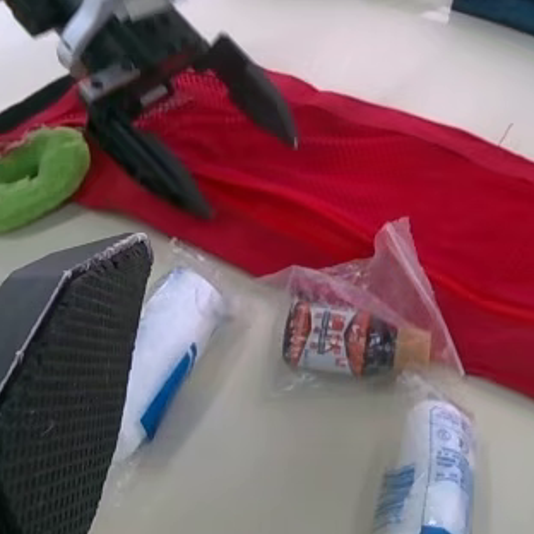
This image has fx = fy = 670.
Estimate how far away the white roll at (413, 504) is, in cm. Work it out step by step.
Real size ≈ 3.0 cm
Edge pixels: (380, 500), (470, 511)
Apparent size = √((470 - 380)² + (511 - 500)²) = 91 px
Depth = focal length · real size / apparent size = 670 · 3.0 / 91 = 22.1 cm
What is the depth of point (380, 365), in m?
0.284
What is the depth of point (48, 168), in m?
0.362
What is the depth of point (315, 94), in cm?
46.0
